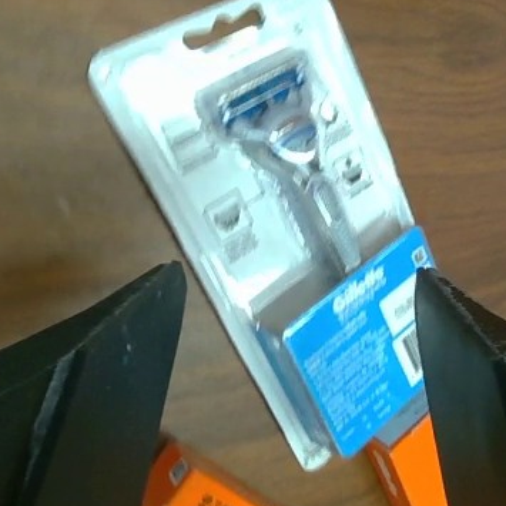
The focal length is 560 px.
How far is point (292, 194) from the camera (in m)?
0.231
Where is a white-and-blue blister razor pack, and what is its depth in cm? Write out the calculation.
Location: (238, 106)
Opposite edges: (199, 12), (370, 436)
Size in pixels = √((370 − 199)² + (436 − 12)²) = 457 px
Real size ≈ 18.8 cm
Distance = focal length × real size ÷ size in pixels = 560 × 18.8 ÷ 457 = 23.0 cm
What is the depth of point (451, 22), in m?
0.283
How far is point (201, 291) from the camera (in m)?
0.217
